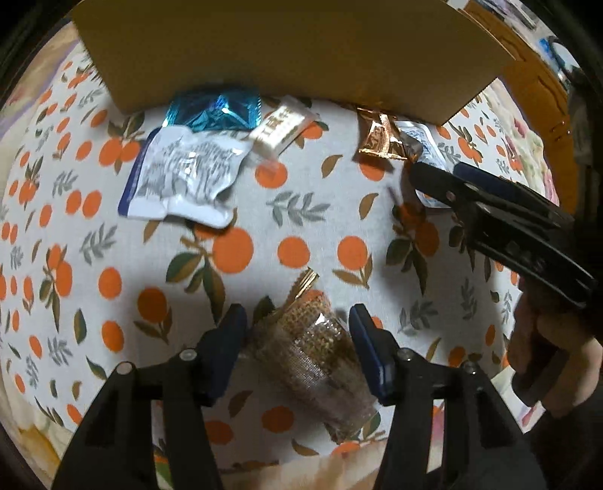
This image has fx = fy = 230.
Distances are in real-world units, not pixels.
Give me the direct distance from point (220, 342) to point (314, 73). -> 17.6 cm
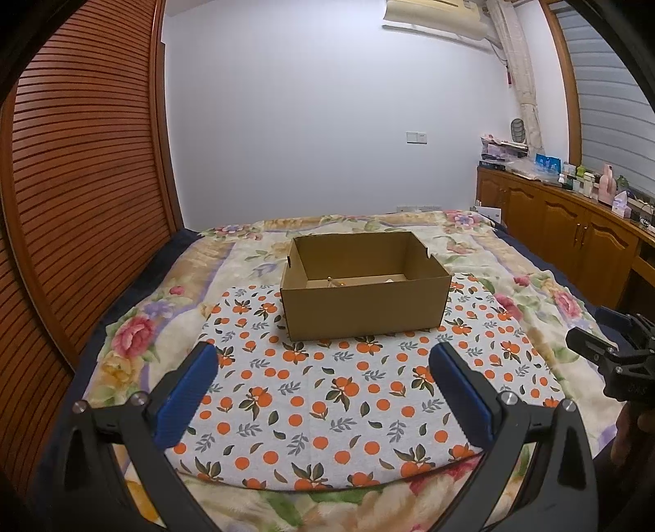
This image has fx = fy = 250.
Give me the direct distance from point (208, 204) to point (346, 86). -> 144.0 cm
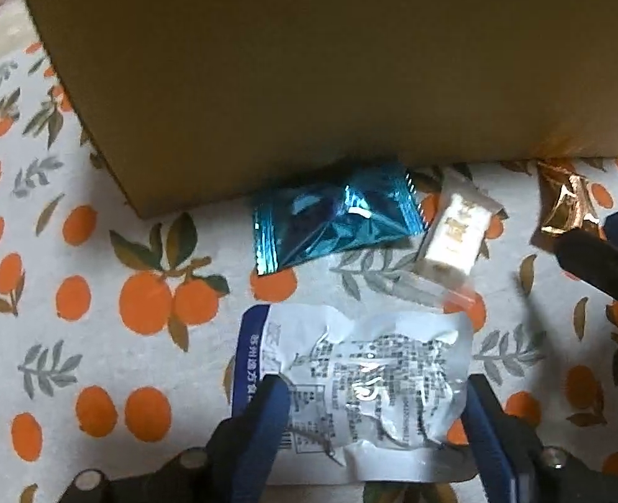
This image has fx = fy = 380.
Give me the direct distance from point (215, 251) to point (476, 208). -> 11.4 cm
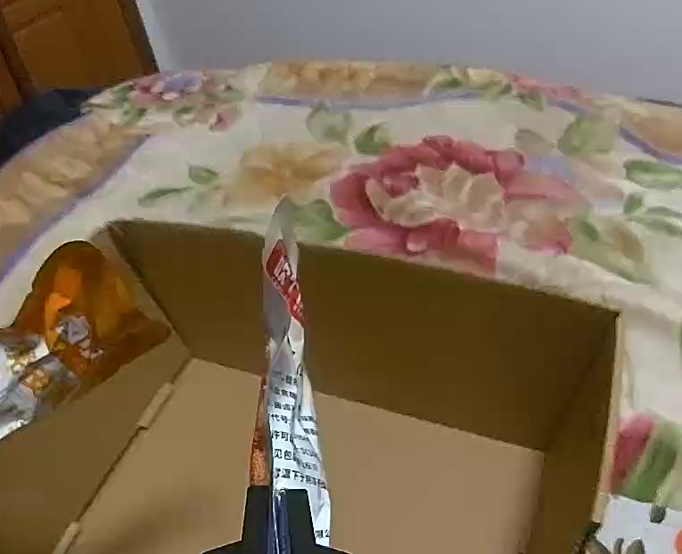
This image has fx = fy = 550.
Give me the direct distance from point (74, 227) to point (535, 357). -> 53.9 cm
